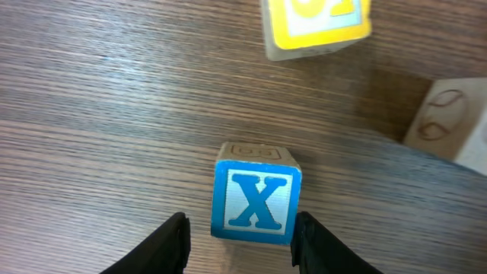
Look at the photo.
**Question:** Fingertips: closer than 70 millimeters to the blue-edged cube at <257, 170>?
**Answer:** yes

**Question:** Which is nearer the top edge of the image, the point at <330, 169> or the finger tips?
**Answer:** the point at <330, 169>

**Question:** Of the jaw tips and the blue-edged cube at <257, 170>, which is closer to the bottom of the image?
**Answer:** the jaw tips

